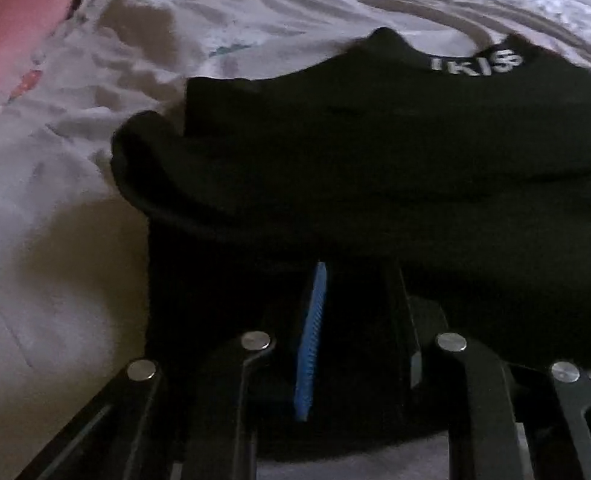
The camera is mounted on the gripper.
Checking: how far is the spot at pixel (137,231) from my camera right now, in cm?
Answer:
18.7 cm.
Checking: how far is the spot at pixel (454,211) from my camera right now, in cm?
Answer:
15.4 cm.
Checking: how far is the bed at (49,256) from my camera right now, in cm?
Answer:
18.5 cm.
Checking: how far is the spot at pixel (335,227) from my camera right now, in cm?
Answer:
15.1 cm.
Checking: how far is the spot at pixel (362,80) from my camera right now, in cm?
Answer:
22.3 cm.
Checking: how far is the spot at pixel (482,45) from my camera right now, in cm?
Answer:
27.0 cm.
